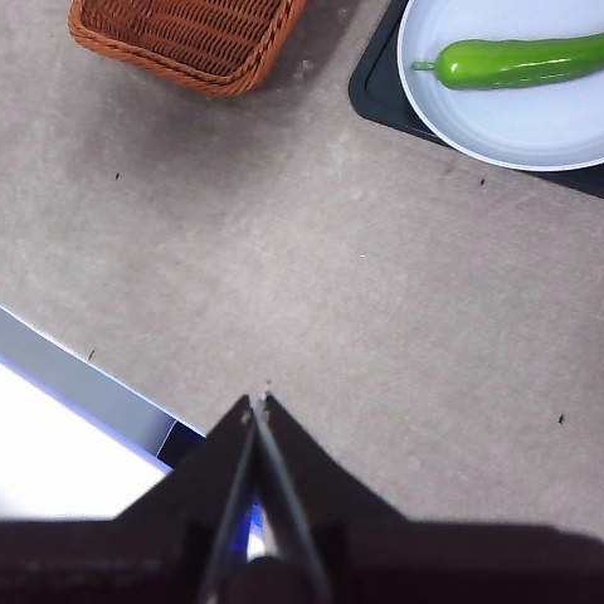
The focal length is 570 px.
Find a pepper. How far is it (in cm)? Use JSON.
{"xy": [468, 63], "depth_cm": 38.0}
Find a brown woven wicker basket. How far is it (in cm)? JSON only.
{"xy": [217, 47], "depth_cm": 47.9}
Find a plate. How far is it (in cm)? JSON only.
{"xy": [583, 122], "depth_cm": 37.6}
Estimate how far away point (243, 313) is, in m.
0.435
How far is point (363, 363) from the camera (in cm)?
39.8
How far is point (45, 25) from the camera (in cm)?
56.5
